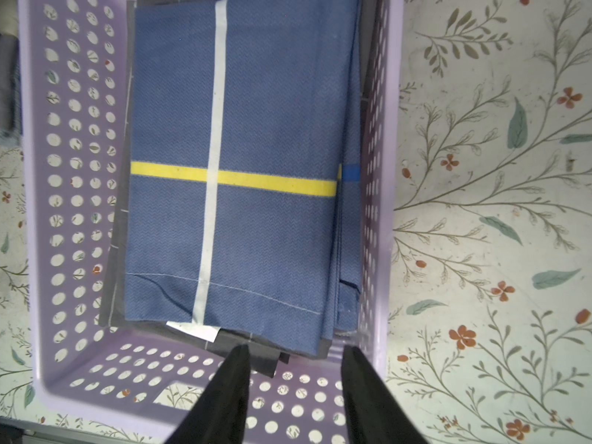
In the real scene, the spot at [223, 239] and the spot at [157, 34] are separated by 5.5 inches, point to point.
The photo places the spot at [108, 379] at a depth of 7.9 inches.
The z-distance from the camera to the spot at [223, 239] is 6.8 inches.
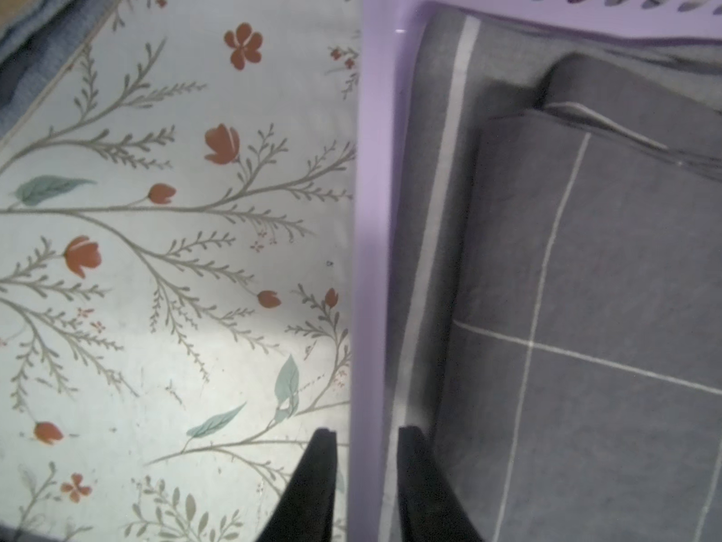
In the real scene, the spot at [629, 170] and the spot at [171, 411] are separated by 7.5 inches, point to point.
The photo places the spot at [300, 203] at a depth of 5.2 inches.
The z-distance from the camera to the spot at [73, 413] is 5.2 inches.
